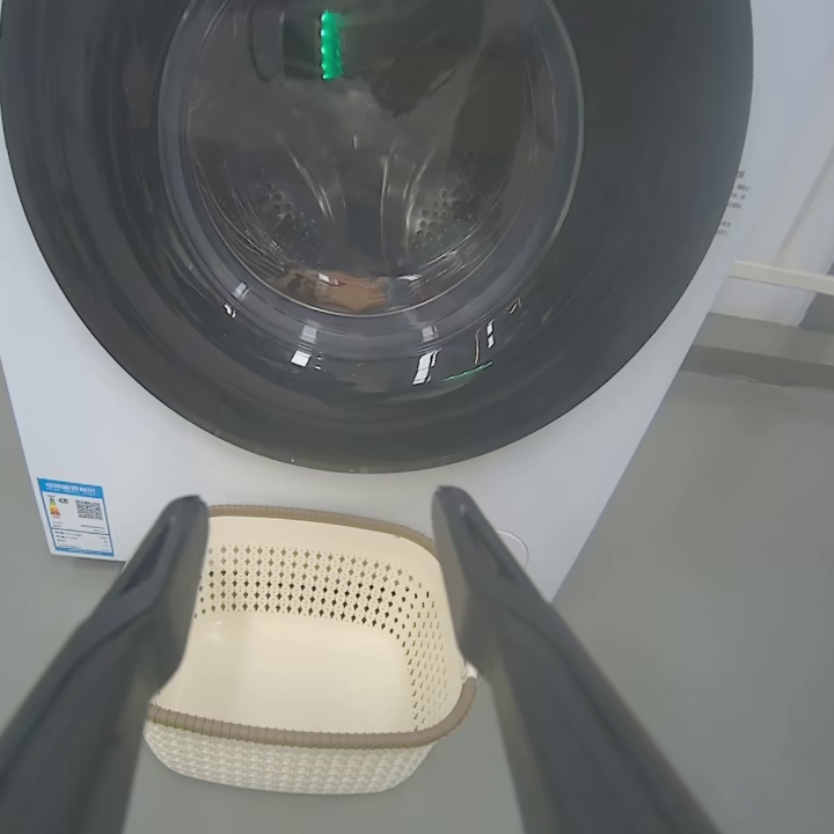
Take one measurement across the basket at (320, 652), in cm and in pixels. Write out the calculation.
Actual span ≈ 22.8 cm
Opposite edges: (293, 792), (348, 517)
Span in pixels = √((348 − 293)² + (792 − 517)²) = 280 px
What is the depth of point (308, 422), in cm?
46.1
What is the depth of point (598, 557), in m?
0.733
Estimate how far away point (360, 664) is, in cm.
56.5
